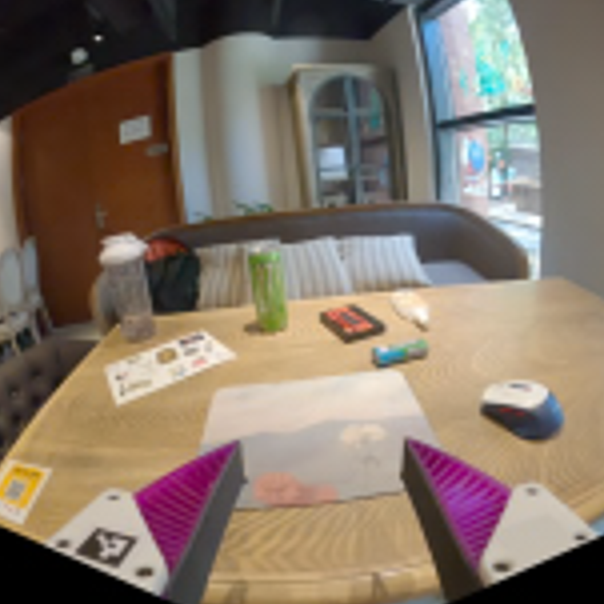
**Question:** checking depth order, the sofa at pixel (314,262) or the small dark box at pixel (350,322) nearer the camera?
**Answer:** The small dark box.

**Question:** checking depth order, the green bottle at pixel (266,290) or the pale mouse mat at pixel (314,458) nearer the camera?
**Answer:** The pale mouse mat.

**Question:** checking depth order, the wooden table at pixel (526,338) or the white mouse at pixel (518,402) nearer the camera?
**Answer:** The white mouse.

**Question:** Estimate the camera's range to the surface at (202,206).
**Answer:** 298.3 cm.

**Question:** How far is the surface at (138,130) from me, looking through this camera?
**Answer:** 272.1 cm.

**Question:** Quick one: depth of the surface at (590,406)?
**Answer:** 31.8 cm.

